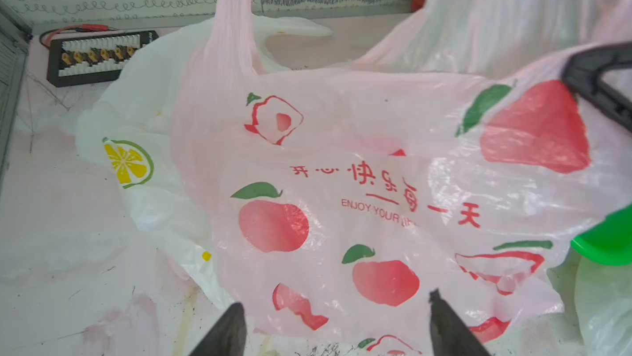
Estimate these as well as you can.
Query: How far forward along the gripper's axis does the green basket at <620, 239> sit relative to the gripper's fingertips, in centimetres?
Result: 21.4 cm.
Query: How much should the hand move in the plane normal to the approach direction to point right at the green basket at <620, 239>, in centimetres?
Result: 34.3 cm right, 16.6 cm down.
